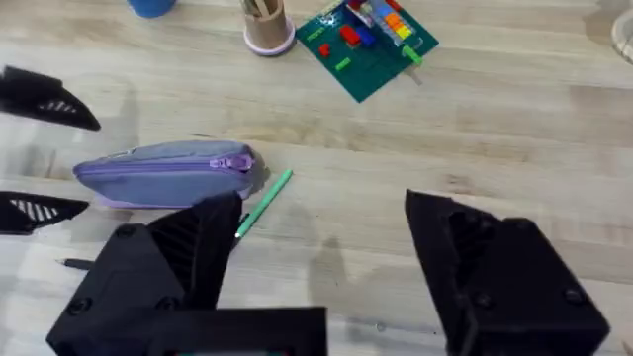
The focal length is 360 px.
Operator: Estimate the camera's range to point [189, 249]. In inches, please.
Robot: ~5.4 in.
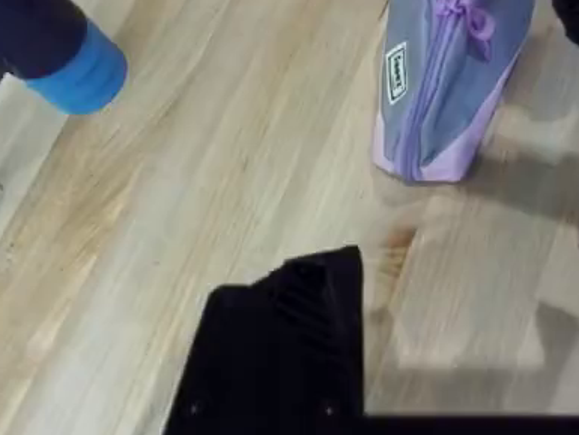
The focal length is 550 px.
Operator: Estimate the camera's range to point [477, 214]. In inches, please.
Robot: ~14.8 in.
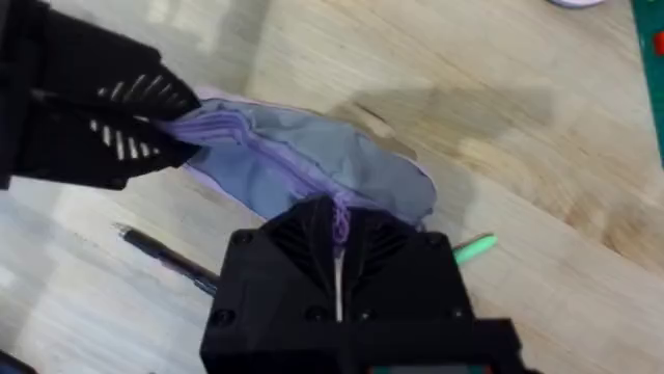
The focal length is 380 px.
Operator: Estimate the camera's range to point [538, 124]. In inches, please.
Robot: ~12.0 in.
